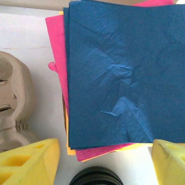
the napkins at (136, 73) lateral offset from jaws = 41 millimetres right
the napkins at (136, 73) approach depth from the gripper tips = 131 millimetres
